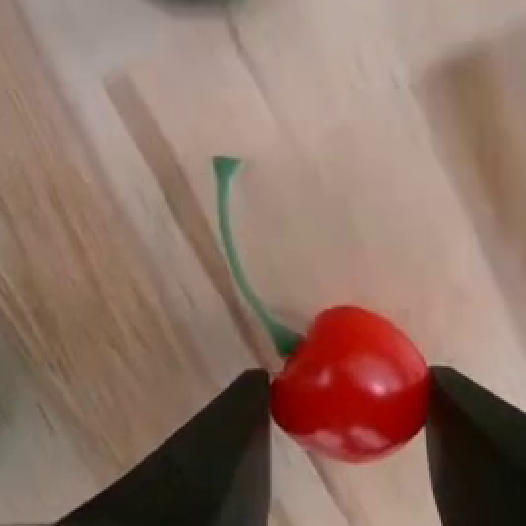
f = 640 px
how wide would u say the red cherry at (351, 387) is
(A) 24mm (B) 12mm (C) 48mm (D) 98mm
=> (A)
What depth does the camera see the green stem at?
(A) 264mm (B) 121mm (C) 55mm
=> (B)
